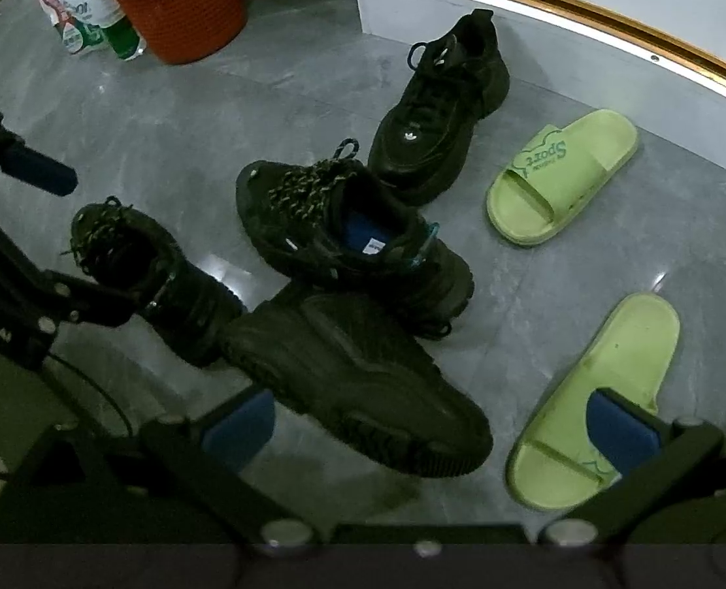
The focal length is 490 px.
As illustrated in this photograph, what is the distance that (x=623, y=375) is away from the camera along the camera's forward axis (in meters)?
0.385

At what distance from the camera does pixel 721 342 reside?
38.7 centimetres

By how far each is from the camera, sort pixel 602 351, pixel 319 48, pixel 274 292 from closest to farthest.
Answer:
pixel 602 351, pixel 274 292, pixel 319 48

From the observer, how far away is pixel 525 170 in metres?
0.441

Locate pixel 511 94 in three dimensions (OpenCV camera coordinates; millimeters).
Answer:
(175, -245, 541)

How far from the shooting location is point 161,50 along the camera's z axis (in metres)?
0.648

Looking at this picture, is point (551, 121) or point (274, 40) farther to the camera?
point (274, 40)

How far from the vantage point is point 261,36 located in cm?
67.7

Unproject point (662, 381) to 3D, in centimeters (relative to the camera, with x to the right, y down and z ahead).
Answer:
(27.7, 8.2, 39.1)

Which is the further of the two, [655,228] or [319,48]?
[319,48]

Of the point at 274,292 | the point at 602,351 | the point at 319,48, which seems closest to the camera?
the point at 602,351

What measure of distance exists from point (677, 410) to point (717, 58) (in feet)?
1.188

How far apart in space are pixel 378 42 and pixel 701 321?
0.539 metres

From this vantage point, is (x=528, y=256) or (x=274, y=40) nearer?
(x=528, y=256)

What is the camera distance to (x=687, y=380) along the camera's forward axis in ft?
1.262

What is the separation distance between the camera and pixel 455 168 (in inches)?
17.83

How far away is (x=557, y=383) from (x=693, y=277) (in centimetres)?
18.7

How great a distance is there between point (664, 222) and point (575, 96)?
7.32 inches

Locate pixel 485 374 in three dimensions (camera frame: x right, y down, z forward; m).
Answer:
(0.111, 0.074, 0.435)

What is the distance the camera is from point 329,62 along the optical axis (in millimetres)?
622

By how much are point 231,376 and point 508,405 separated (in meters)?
0.274

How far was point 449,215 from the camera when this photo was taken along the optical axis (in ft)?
1.644

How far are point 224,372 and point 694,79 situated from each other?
572mm
